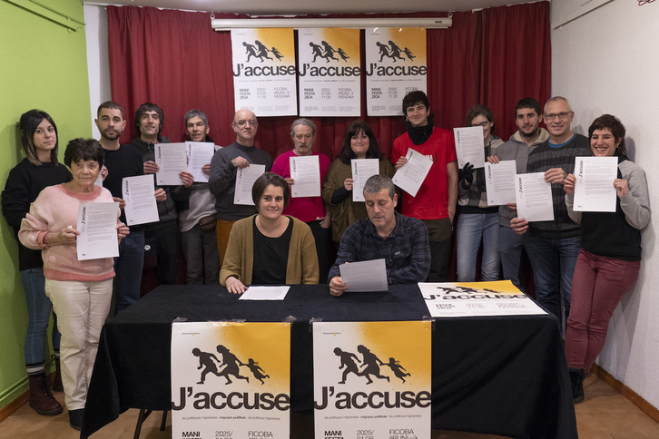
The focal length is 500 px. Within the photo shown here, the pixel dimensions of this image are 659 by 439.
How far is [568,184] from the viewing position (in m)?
3.14

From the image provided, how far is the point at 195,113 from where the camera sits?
4105 millimetres

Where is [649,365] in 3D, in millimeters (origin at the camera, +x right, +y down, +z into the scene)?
(1959, 897, 3076)

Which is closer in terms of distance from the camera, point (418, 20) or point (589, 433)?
point (589, 433)

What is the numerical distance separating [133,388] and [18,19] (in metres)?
2.64

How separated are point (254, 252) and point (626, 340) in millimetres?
2498

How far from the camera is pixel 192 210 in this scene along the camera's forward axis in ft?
13.2

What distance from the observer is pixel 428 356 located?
2156 mm

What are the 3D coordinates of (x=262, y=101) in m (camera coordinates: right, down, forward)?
(-0.58, -1.02, 4.35)

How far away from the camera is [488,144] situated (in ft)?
13.1

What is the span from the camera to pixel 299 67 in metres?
4.37

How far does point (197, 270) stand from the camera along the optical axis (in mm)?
4156

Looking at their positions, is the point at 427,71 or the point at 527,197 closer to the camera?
the point at 527,197

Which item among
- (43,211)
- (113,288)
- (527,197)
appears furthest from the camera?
(113,288)

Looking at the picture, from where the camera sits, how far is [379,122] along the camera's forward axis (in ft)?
14.7

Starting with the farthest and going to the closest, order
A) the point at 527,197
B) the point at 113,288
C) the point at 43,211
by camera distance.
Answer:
the point at 113,288, the point at 527,197, the point at 43,211

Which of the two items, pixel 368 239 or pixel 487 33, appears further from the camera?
pixel 487 33

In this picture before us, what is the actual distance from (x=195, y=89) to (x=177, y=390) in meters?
2.97

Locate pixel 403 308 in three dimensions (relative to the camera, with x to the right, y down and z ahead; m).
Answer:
(0.34, 0.41, 2.32)

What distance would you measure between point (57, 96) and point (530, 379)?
12.1 feet

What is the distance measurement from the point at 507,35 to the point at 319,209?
2.24 m

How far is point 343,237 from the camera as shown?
2920mm

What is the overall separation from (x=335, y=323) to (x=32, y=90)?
109 inches
